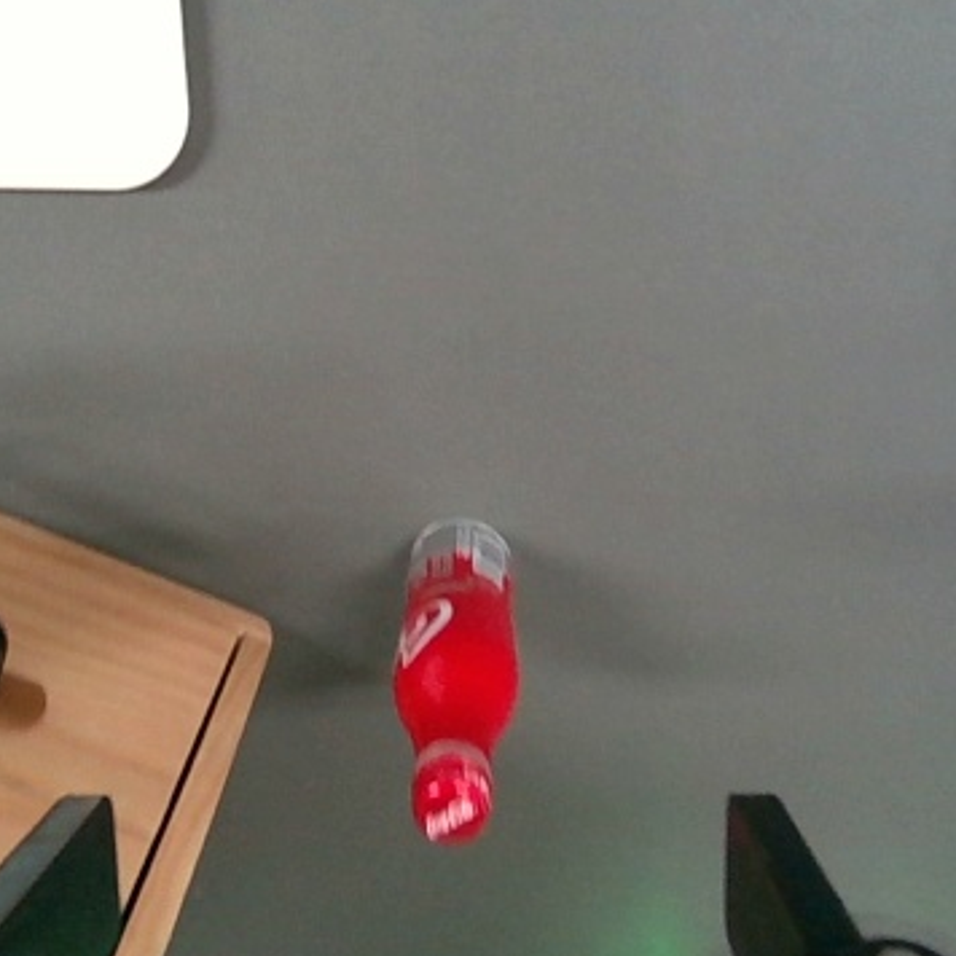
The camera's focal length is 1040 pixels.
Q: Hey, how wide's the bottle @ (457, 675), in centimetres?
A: Somewhere near 4.9 cm.
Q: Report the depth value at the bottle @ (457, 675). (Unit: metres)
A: Depth: 0.407 m.
